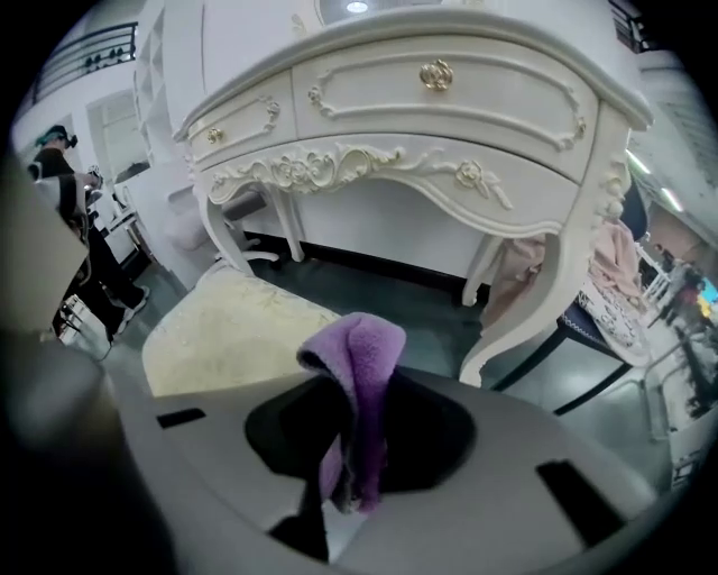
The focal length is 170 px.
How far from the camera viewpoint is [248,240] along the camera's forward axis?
3.266 feet

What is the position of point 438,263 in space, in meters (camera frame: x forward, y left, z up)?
(0.713, -0.329, 0.089)

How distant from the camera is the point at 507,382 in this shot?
317mm

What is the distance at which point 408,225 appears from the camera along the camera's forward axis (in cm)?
65.5

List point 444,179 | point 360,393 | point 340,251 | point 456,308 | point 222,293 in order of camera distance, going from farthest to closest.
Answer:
1. point 340,251
2. point 456,308
3. point 222,293
4. point 444,179
5. point 360,393

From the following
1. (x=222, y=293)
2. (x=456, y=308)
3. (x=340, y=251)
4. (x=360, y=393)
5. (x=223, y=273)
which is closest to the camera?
(x=360, y=393)

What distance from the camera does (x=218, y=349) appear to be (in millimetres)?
159

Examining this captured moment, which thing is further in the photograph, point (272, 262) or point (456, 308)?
point (272, 262)

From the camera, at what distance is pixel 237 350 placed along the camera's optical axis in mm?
161

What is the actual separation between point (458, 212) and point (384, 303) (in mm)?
602

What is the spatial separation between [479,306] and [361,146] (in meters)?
0.815

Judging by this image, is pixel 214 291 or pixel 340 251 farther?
pixel 340 251

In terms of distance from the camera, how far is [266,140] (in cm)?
21.9

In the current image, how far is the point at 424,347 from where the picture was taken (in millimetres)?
602

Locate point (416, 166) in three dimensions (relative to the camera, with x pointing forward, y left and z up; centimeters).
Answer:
(17.2, -6.2, 13.7)

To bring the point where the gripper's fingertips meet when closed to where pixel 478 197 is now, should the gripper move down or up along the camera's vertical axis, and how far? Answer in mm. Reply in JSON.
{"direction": "up", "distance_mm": 152}

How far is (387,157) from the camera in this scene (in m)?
0.180

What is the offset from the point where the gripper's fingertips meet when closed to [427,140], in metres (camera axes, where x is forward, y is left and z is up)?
(0.041, -0.078, 0.211)

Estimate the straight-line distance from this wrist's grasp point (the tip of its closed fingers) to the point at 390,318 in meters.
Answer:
0.616

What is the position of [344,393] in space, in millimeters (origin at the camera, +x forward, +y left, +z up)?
(87, 11, -64)

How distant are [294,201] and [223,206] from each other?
34.2 cm

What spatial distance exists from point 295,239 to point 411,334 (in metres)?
0.758

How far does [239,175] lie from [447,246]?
2.339 ft

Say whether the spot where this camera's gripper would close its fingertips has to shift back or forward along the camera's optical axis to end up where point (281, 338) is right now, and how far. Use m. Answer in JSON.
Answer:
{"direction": "forward", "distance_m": 0.069}

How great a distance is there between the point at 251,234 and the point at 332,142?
118.3cm

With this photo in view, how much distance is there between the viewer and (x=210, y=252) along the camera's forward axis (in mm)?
897

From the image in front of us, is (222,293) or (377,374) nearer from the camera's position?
(377,374)
